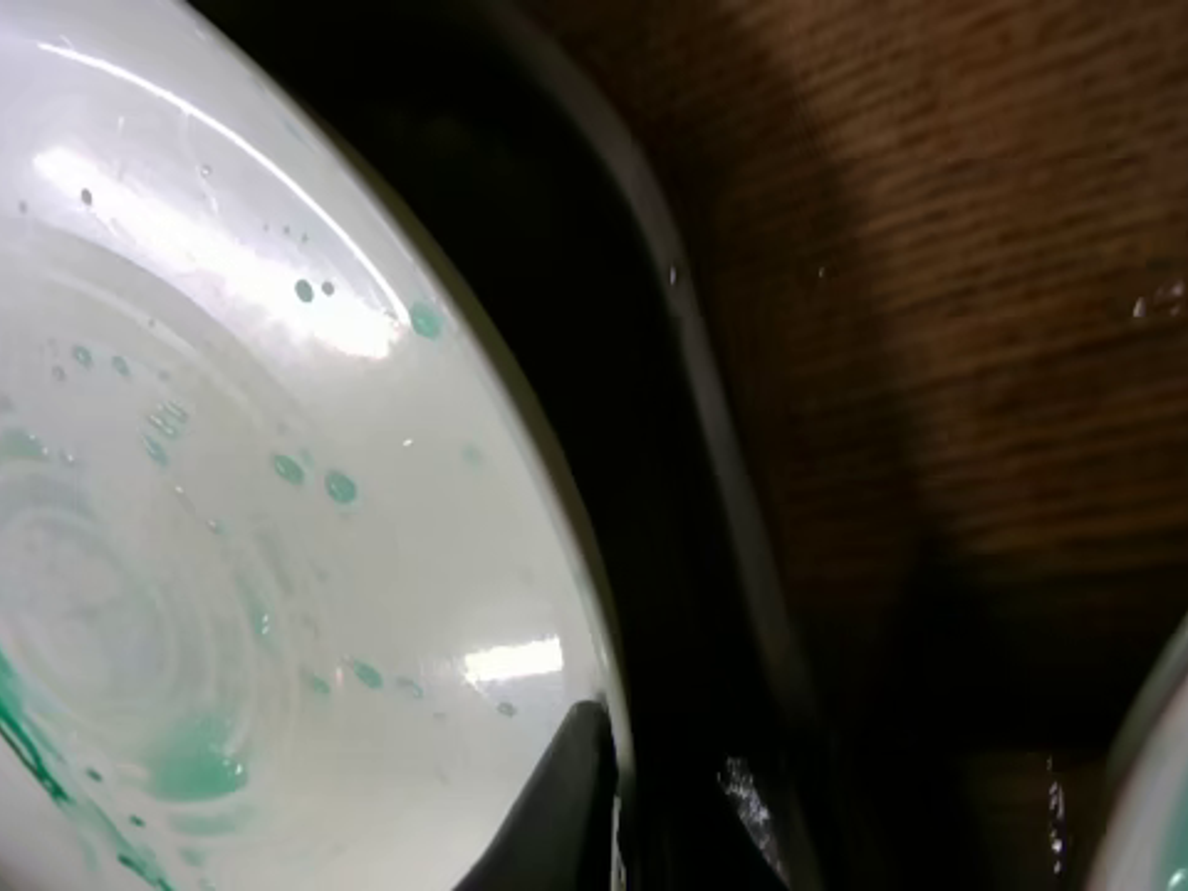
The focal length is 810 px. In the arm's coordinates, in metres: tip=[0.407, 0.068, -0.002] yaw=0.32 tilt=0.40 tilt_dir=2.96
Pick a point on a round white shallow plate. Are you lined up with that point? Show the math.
Round white shallow plate: pixel (221, 629)
Where the gripper would land: (645, 701)
Offset right in the picture ~ -0.064 m
Offset up in the picture ~ 0.001 m
Picture right, in the arm's axes = (cos(yaw), sin(yaw)) = (cos(0.32), sin(0.32)) = (0.949, 0.315)
Picture up, in the arm's axes = (-sin(yaw), cos(yaw)) = (-0.315, 0.949)
Move = offset right * picture right + offset up * picture up = -0.064 * (0.949, 0.315) + 0.001 * (-0.315, 0.949) = (-0.061, -0.019) m
New position = tip + move = (0.407, 0.068) + (-0.061, -0.019) = (0.346, 0.049) m
Length of the move = sqrt((-0.061)**2 + (-0.019)**2) = 0.064 m
Lined up (within 0.02 m)? 0.064 >= 0.02, so no
